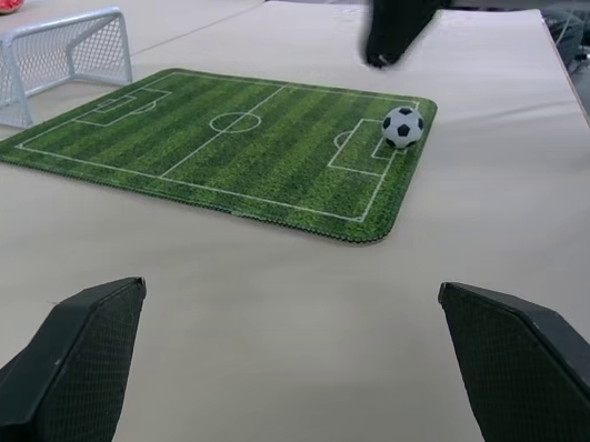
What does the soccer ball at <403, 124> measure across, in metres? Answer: 0.022 metres.
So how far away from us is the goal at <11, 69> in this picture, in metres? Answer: 0.257 metres.
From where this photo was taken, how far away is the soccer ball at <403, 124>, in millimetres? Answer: 240 millimetres.
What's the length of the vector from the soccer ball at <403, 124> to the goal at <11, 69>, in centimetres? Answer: 23.0 centimetres.
